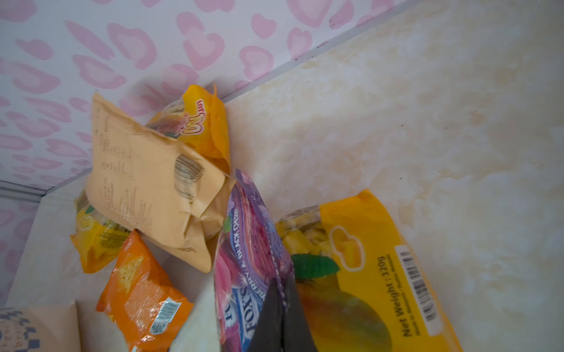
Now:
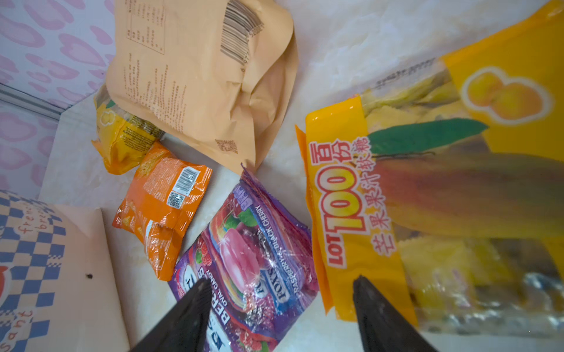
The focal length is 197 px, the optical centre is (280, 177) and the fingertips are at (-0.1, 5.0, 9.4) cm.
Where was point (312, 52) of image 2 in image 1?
[255, 164]
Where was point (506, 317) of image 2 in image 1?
out of view
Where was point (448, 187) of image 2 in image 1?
[320, 312]
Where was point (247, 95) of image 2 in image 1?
[197, 218]
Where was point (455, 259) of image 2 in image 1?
out of view
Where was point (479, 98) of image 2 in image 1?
[337, 245]
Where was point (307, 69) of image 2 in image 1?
[253, 178]
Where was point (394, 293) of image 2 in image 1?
out of view
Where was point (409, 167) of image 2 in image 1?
[302, 291]
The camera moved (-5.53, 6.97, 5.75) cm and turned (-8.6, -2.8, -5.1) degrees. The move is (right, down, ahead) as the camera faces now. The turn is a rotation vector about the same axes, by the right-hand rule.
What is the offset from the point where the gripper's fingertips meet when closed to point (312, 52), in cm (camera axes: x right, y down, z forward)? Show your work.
Match in image 1: (255, 164)
Lens distortion: small, but non-square pixels can throw off triangulation
Estimated depth ≈ 22.5 cm
Right of the camera ≈ 3.7 cm
Down from the camera ≈ -13.4 cm
From the fingertips = (right, down, depth) - fingertips = (3.7, -13.4, 22.5) - (-0.1, 5.0, 9.4) = (3.8, -18.4, 13.1) cm
Would the fingertips close on that exact spot? no
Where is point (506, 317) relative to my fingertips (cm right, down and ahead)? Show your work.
Match in image 1: out of view, so can't triangulate
Estimated depth ≈ 8.2 cm
Right of the camera ≈ 9.5 cm
Down from the camera ≈ 5.5 cm
From the fingertips = (right, down, depth) - fingertips = (9.5, 5.5, 8.2) - (-0.1, 5.0, 9.4) = (9.6, 0.5, -1.2) cm
Would the fingertips close on that exact spot? no
